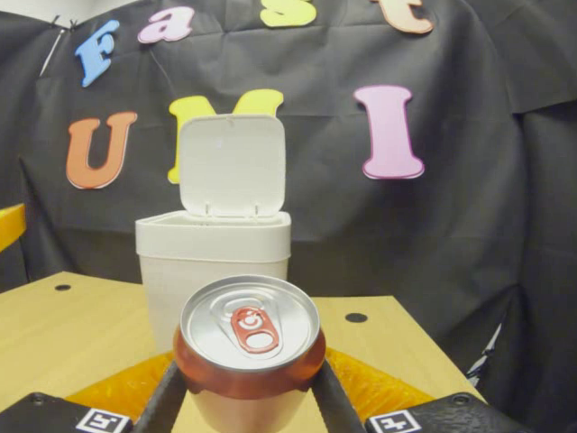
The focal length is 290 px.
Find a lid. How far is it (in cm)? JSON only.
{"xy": [232, 154], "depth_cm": 48.2}
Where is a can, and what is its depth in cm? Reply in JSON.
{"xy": [247, 337], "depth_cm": 10.1}
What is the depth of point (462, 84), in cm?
57.4
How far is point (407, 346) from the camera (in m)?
0.456
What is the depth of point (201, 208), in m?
0.510
